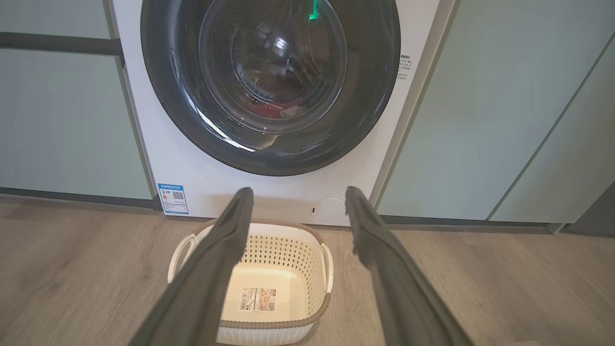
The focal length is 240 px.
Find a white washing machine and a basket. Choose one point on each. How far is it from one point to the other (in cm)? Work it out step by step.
White washing machine: at (270, 80), depth ≈ 53.1 cm
Basket: at (282, 272), depth ≈ 63.0 cm
Gap across the image ≈ 47.7 cm
Depth gap = 63.0 - 53.1 = 9.9 cm
Distance = sqrt(gap across the image^2 + depth gap^2) = sqrt(47.7^2 + 9.9^2) = 48.7 cm
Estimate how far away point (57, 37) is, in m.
0.444
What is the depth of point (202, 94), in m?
0.524
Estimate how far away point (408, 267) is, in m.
0.066
